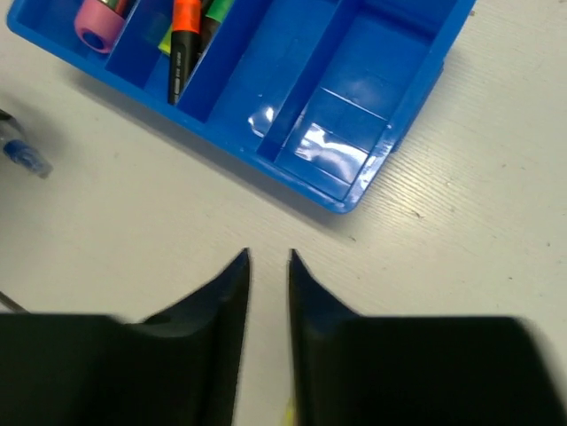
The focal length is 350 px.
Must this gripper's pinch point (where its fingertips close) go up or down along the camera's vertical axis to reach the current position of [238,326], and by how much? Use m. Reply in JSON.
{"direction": "down", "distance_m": 0.021}

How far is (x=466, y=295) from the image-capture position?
302 mm

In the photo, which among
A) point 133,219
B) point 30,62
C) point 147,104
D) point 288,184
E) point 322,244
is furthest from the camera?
point 30,62

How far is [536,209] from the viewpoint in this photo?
294 mm

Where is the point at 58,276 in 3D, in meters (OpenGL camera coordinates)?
(-0.248, -0.064, -0.378)

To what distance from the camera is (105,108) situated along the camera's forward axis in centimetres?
37.5

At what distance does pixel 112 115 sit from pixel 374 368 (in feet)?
1.346

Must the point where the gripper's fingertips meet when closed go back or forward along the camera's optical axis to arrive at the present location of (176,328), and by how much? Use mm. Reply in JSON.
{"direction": "back", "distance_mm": 81}

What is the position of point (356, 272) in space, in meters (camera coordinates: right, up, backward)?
(0.067, -0.050, -0.320)

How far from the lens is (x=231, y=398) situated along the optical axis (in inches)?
4.25

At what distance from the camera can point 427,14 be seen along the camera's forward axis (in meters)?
0.289

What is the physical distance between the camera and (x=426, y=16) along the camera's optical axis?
292mm

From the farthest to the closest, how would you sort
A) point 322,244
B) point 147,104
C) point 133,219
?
point 133,219 → point 322,244 → point 147,104

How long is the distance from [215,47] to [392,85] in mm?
162

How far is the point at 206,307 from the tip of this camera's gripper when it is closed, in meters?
0.064

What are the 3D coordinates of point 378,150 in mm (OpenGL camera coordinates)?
(66, 47, -242)

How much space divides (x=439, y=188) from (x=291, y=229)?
139mm

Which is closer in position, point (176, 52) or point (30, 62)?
point (176, 52)

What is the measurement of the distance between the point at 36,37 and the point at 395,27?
1.044 ft

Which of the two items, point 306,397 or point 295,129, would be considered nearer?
point 306,397

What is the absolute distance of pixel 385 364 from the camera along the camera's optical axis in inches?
1.29

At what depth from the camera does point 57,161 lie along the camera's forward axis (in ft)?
1.260

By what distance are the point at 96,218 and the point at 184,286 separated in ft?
0.410

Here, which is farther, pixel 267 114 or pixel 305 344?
pixel 267 114

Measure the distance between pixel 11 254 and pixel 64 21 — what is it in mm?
258

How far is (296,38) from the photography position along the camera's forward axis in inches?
13.18

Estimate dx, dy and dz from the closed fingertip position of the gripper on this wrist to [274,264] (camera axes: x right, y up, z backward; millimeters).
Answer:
(-3, -27, -185)
